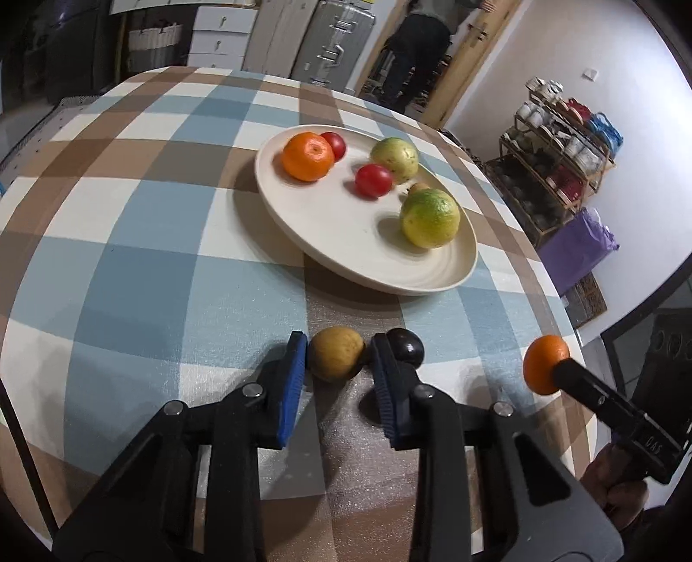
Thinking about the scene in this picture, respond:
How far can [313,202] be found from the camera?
0.727ft

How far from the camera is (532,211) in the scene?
1.318m

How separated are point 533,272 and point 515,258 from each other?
0.155 ft

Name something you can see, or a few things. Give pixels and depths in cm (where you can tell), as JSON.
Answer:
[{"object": "green-yellow citrus", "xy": [429, 218], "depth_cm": 20.2}, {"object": "doorway", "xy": [376, 74]}, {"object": "red tomato", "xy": [334, 144], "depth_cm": 24.4}, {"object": "dark plum", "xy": [405, 346], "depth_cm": 14.8}, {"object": "small brown fruit", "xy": [418, 187]}, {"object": "orange mandarin", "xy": [308, 156], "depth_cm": 20.9}]

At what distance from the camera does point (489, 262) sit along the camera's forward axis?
29.0 cm

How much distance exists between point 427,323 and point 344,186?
0.148 metres

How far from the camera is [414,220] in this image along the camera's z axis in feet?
0.689

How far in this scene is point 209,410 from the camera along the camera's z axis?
7.1 cm

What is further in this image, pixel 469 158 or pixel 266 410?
pixel 469 158

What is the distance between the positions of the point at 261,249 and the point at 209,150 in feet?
0.447

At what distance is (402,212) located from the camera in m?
0.224

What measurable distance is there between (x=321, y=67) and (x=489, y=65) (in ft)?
5.727

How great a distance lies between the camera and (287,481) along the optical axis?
101 mm

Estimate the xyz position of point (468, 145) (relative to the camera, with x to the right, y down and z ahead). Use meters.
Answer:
(1.220, -1.194, 2.100)

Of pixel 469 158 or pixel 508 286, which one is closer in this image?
pixel 508 286

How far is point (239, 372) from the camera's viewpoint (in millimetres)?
127

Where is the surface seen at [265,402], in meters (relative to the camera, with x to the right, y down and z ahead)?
(-0.024, 0.042, 0.076)

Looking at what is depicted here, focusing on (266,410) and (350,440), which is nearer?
(266,410)
